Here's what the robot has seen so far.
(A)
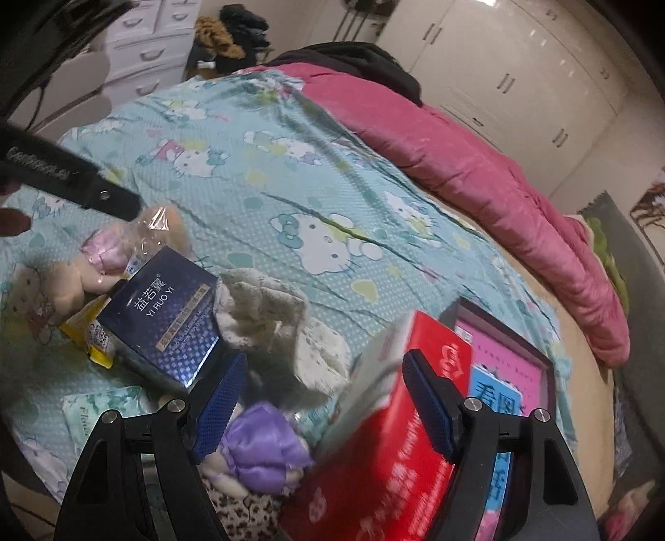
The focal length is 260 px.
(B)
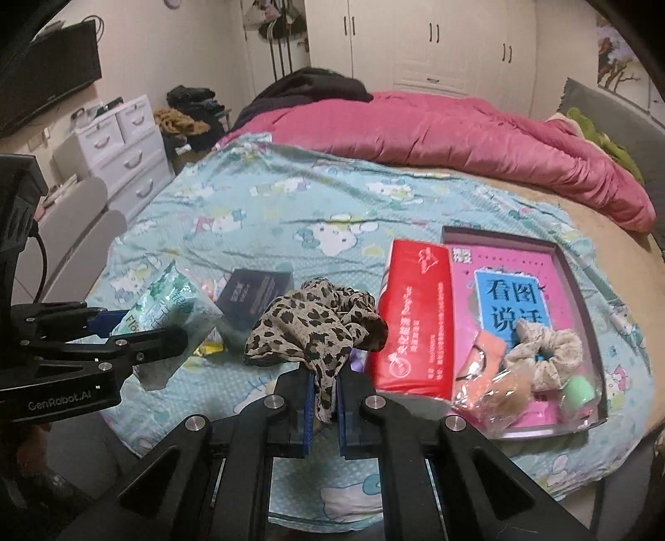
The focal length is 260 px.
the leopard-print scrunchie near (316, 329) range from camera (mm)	122
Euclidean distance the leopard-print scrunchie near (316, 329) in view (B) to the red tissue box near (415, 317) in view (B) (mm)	117
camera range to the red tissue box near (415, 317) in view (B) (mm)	207
